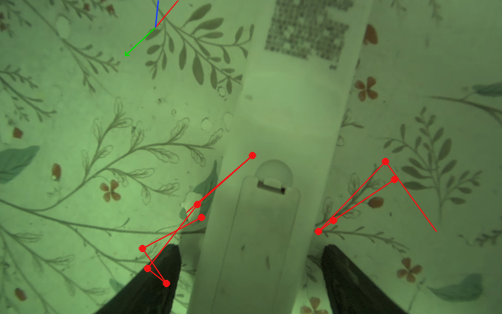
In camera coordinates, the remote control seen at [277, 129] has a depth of 75 millimeters.
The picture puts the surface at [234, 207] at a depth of 76 millimeters.
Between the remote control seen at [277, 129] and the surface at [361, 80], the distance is 57 millimeters.
